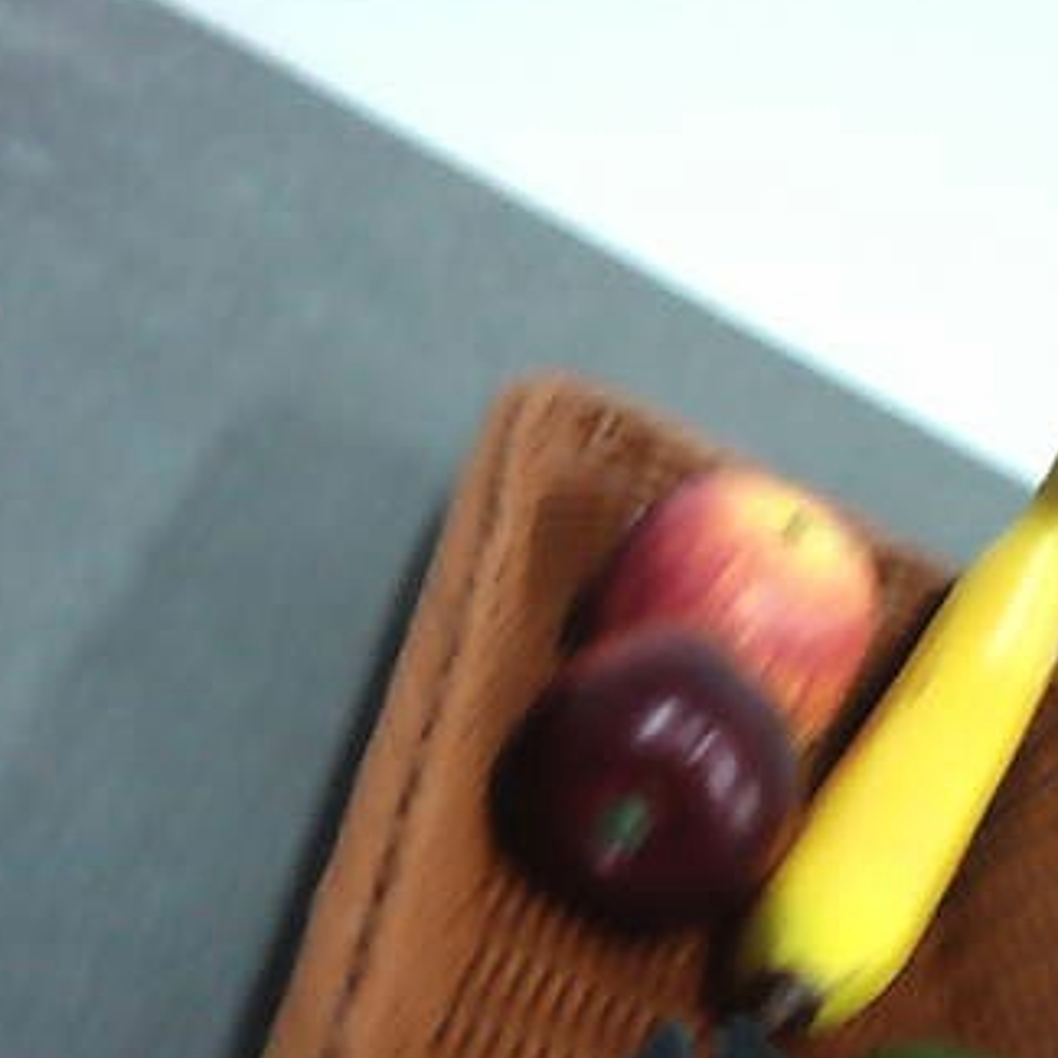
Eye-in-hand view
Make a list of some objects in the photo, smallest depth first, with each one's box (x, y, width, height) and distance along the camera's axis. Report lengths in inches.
- red apple: [493, 627, 307, 304], 12.1 in
- red apple: [591, 470, 287, 271], 13.9 in

